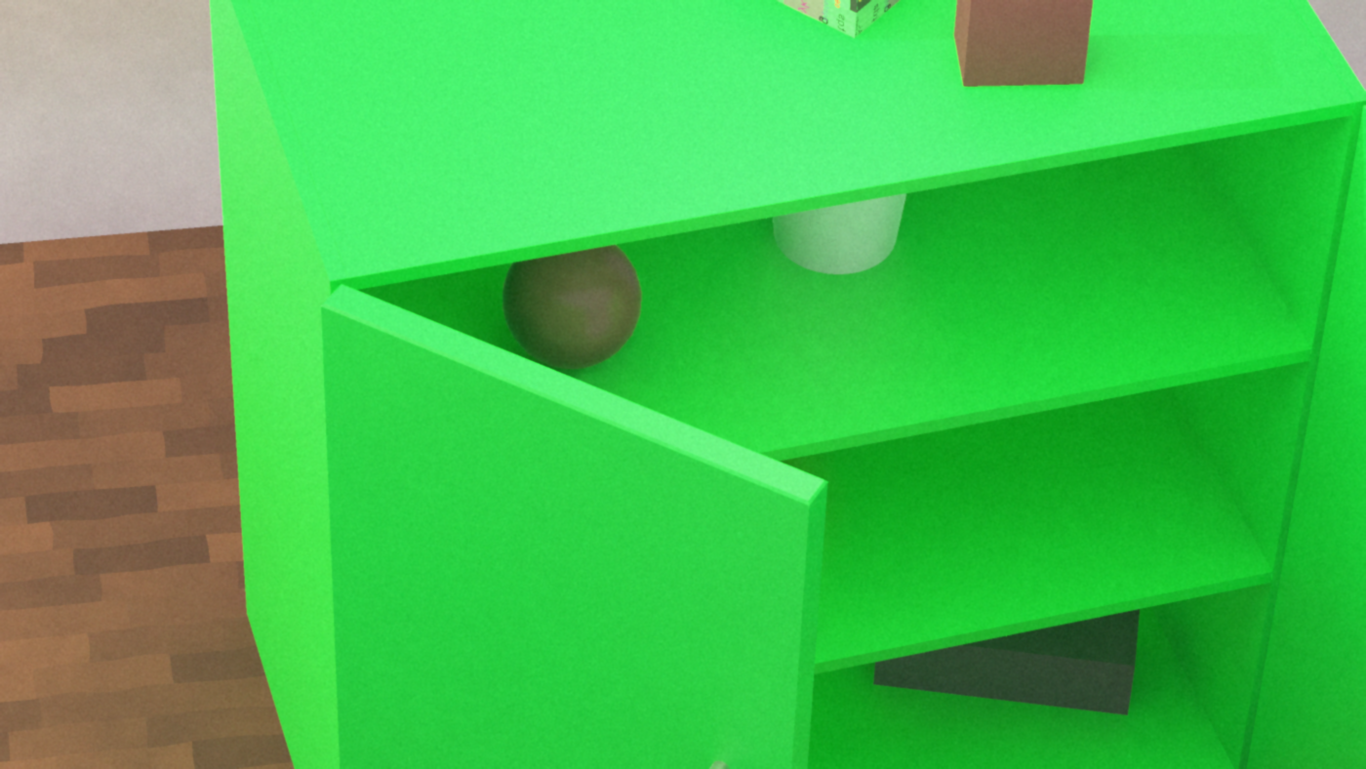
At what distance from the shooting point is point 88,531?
205.5 centimetres

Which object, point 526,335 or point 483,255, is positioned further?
point 526,335

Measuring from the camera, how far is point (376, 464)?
162.0cm

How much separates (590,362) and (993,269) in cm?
18.7

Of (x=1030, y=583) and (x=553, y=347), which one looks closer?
(x=553, y=347)

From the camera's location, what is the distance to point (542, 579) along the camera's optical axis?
1612 mm

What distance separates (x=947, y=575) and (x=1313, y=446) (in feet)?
0.561

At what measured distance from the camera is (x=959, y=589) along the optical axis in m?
1.849

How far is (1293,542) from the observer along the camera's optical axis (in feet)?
6.034

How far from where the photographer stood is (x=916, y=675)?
6.492 ft

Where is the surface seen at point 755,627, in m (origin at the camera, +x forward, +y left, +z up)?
(1.566, -0.027, -0.089)

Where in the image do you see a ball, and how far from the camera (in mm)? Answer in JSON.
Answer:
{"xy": [573, 305], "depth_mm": 1711}

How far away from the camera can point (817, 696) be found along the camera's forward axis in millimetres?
1981

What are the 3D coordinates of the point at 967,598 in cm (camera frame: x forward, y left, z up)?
(184.5, -12.3, -9.2)

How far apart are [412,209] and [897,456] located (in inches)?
14.35

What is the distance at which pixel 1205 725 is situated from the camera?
197.4cm

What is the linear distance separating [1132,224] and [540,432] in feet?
1.216

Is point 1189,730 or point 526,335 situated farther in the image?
point 1189,730
